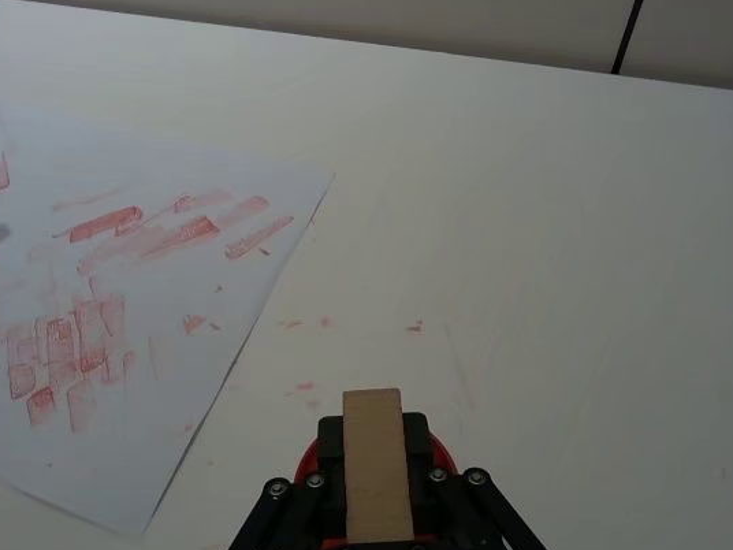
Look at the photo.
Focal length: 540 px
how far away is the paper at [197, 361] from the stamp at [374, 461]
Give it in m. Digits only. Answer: 0.148
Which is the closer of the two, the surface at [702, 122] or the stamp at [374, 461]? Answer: stamp at [374, 461]
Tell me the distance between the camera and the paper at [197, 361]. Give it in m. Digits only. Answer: 0.263
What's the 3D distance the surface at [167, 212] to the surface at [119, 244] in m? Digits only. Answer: 0.032
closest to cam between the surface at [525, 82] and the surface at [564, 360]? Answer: surface at [564, 360]
